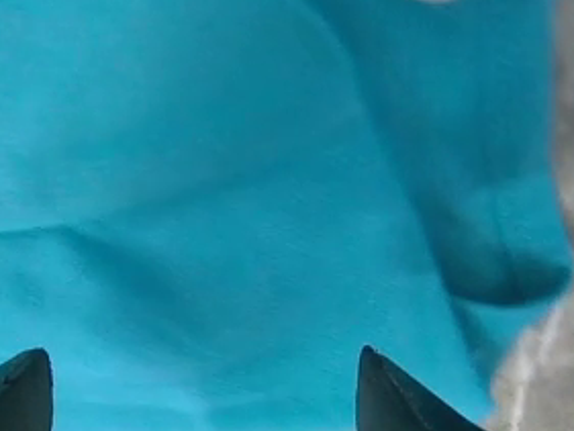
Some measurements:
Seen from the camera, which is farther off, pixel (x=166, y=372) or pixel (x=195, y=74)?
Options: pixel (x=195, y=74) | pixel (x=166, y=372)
pixel (x=166, y=372)
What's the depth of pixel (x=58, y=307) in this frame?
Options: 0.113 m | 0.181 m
0.181 m
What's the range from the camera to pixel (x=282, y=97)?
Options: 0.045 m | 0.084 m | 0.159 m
0.159 m
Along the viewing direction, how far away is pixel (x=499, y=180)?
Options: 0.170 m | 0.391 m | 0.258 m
0.170 m
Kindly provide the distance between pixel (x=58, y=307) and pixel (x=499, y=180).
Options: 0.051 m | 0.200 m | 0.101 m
0.101 m
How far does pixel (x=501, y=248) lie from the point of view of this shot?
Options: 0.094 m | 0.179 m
0.179 m
